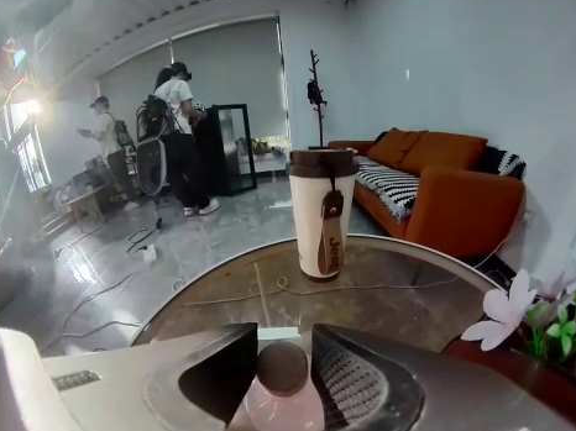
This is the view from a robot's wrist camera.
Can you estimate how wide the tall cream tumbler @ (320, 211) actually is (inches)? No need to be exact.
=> 3
